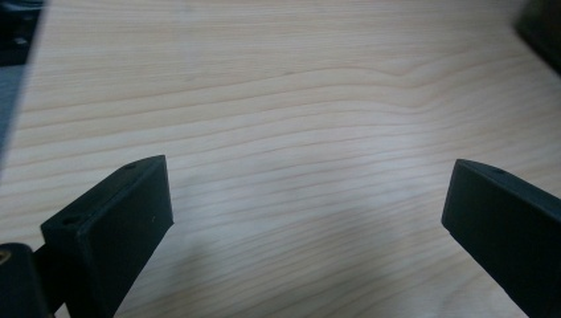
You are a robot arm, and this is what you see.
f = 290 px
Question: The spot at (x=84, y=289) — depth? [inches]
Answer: 2.3 in

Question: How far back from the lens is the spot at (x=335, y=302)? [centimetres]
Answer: 10.7 cm

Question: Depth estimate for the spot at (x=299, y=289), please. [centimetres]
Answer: 10.8 cm

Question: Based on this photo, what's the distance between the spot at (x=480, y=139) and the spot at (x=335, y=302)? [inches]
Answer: 4.5 in

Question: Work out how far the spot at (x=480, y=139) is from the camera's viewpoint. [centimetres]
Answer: 15.0 cm

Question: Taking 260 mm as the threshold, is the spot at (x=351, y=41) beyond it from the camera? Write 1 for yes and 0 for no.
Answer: 0

